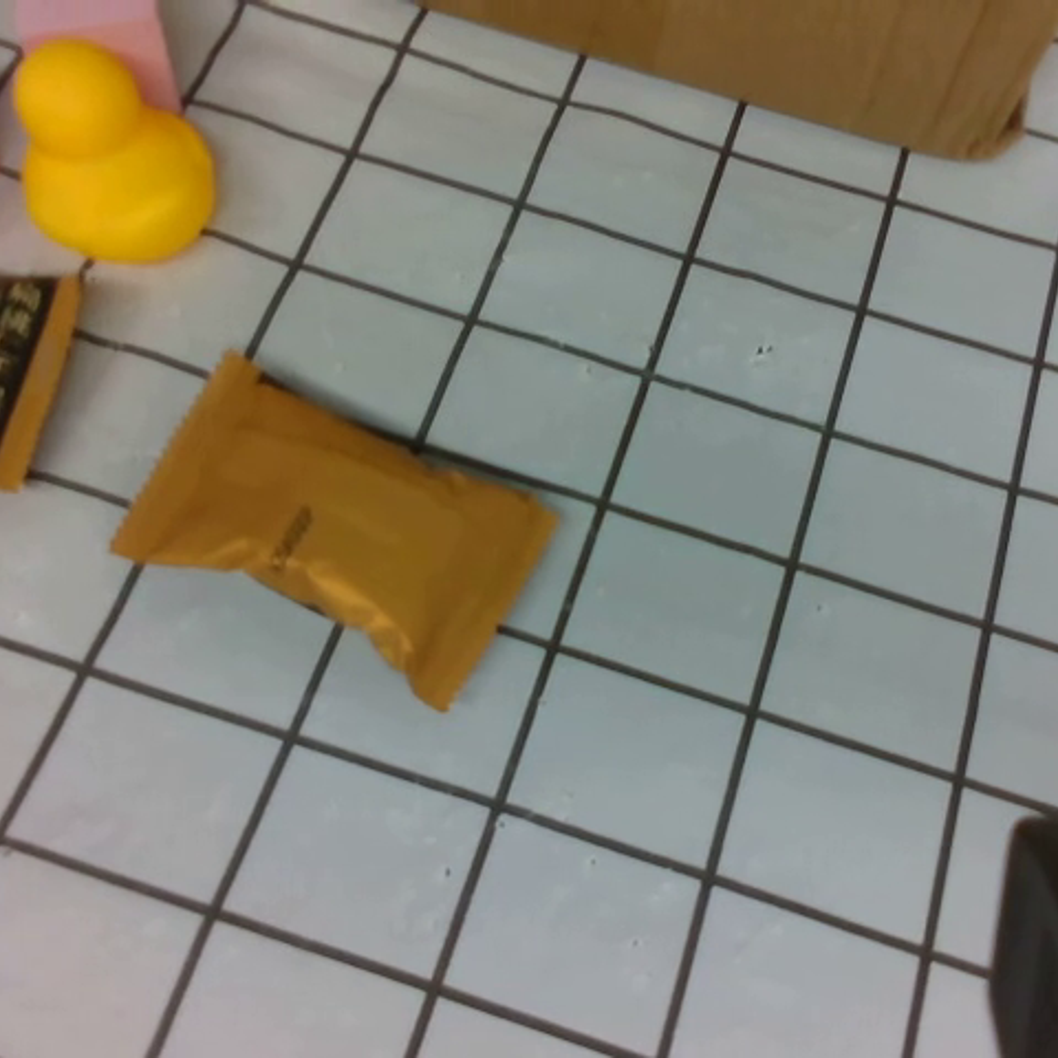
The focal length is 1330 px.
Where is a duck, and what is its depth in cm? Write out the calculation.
Position in the image: (120, 170)
Opposite edges: (105, 49), (127, 261)
Apparent span = √((127 - 105)² + (261 - 49)²) = 213 px
True span ≈ 5.0 cm
Depth = focal length · true span / apparent span = 1330 · 5.0 / 213 = 31.2 cm
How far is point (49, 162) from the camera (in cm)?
32.9
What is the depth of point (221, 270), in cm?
34.8
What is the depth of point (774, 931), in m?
0.287
